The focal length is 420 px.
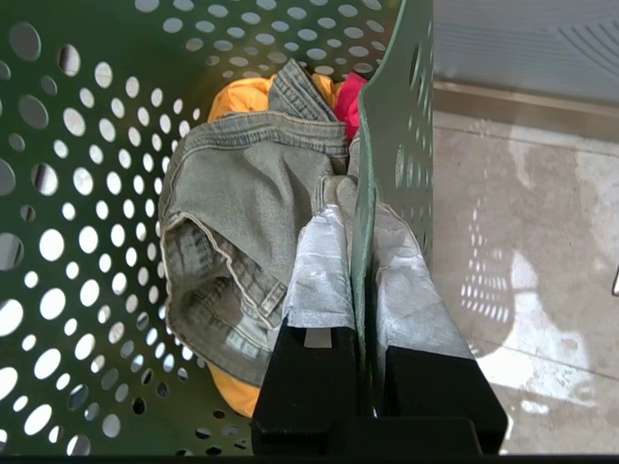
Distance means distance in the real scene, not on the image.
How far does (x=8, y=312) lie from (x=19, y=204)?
0.185 ft

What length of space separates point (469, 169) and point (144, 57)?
430mm

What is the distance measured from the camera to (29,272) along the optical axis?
0.228 m

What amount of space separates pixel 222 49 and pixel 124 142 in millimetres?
101

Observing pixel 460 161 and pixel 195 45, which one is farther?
pixel 460 161

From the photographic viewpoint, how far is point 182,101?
1.071ft

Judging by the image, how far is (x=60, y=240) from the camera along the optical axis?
0.244m

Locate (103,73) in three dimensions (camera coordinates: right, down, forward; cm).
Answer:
(-12.7, -9.8, 26.0)

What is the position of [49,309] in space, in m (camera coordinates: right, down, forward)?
(-0.149, 0.045, 0.240)

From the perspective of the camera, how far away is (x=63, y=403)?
24.9cm

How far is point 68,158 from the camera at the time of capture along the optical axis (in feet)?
0.807

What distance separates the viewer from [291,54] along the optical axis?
1.057ft

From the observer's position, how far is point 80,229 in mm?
255

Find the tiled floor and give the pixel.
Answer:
(549, 245)

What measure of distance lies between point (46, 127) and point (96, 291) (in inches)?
4.07

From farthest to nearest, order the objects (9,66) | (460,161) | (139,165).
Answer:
(460,161), (139,165), (9,66)

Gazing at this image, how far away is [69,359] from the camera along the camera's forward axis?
0.253 m

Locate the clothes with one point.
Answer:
(253, 206)

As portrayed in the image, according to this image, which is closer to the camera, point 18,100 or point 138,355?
point 18,100
